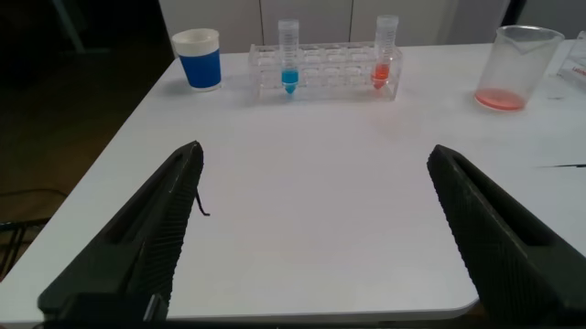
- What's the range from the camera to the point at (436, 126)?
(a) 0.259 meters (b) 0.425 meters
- b
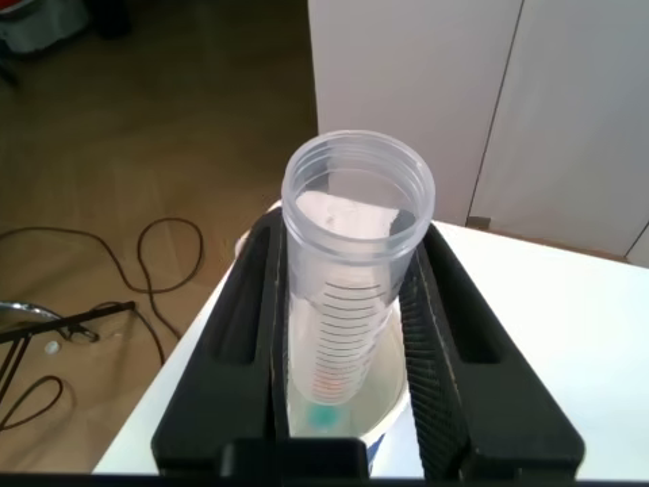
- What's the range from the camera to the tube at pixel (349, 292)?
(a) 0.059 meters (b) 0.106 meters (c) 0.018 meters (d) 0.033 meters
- b
